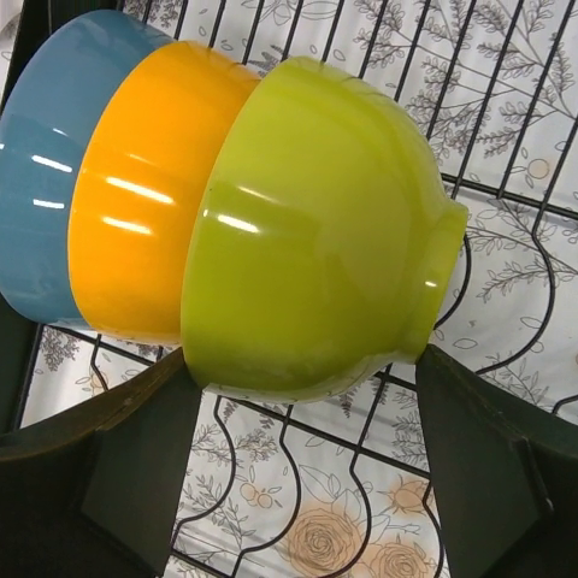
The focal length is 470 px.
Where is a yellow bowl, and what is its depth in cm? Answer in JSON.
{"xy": [164, 125], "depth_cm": 12.8}
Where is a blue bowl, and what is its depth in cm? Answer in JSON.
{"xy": [70, 78], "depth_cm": 13.2}
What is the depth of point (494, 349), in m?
0.222
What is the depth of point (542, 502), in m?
0.064
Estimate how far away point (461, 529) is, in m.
0.099
